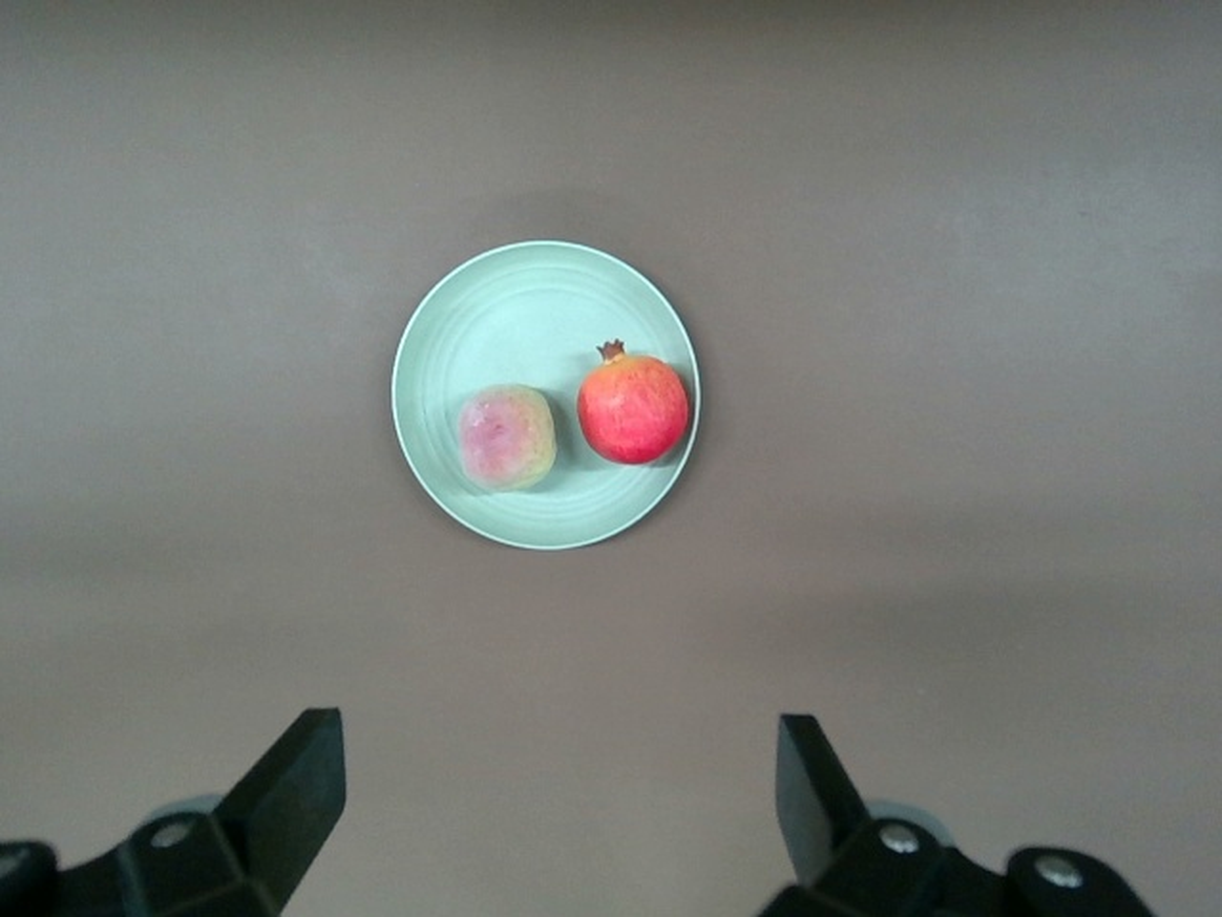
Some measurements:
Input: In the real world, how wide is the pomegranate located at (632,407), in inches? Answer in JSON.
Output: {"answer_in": 3.2}
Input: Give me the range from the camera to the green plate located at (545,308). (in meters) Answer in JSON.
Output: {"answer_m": 0.552}
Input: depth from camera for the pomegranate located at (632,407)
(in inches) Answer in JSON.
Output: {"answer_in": 19.4}
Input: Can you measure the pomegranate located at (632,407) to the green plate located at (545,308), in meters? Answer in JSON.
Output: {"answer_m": 0.118}
